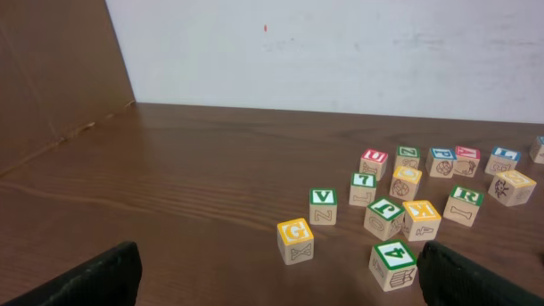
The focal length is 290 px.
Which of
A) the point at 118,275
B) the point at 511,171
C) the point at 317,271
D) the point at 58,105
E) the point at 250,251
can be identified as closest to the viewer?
the point at 118,275

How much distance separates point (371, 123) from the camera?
22.05 inches

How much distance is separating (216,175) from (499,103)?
527mm

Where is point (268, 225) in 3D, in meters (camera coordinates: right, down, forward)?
(-0.004, 0.085, 0.341)

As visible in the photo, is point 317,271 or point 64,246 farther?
point 64,246

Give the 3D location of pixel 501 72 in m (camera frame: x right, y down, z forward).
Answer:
(0.404, -0.141, 0.500)

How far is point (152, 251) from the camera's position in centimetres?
31.7

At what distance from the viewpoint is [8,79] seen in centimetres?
47.2

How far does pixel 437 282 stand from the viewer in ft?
0.27

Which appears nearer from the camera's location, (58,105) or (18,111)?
(18,111)

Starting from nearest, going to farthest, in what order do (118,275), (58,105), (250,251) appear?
(118,275) < (250,251) < (58,105)

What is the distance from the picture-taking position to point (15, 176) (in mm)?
463

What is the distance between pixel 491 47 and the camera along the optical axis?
0.49 metres

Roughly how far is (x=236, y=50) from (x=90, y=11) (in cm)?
31.4

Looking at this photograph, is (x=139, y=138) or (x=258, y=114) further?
(x=258, y=114)

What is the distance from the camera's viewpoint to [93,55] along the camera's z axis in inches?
24.29

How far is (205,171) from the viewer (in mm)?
446

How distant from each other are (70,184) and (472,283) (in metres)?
0.51

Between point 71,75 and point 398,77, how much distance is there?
25.05 inches

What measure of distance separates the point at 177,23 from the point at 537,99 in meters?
0.71

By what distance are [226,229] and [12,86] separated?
1.454 ft

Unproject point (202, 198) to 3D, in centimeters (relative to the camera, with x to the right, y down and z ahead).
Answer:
(-9.3, 6.1, 39.0)

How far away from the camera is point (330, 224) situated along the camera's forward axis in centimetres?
33.4
